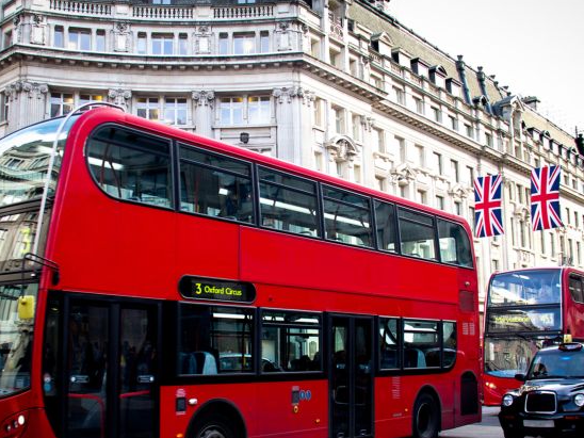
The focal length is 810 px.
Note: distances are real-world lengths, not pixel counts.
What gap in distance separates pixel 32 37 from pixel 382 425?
102ft

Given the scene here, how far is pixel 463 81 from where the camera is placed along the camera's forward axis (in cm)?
5918

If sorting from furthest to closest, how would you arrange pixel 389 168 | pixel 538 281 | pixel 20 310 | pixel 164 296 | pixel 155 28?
pixel 389 168, pixel 155 28, pixel 538 281, pixel 164 296, pixel 20 310

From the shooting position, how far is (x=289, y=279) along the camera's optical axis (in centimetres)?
1242

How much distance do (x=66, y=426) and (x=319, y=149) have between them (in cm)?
3382

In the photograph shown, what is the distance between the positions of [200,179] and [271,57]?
98.8 feet

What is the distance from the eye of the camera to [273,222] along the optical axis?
12375 millimetres

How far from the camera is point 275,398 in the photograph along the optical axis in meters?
12.0

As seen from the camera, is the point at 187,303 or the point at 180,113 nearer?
the point at 187,303

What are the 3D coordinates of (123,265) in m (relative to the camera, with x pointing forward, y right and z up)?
(9.98, -2.07, -0.58)

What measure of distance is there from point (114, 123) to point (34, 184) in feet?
4.22

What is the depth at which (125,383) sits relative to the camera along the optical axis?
32.1ft

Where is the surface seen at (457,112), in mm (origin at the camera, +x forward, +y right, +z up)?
(56113, 11541, 7418)

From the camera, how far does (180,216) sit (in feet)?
35.7

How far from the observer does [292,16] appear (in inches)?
1624

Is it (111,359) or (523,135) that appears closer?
(111,359)

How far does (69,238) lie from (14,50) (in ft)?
106

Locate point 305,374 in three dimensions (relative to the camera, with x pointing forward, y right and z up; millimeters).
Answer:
(12660, 210, -2448)

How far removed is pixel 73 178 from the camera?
374 inches

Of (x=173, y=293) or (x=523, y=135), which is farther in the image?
(x=523, y=135)

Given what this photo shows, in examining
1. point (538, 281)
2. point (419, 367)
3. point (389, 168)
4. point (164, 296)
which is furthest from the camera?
point (389, 168)

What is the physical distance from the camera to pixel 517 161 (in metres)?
62.3

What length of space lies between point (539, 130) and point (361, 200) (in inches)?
2408
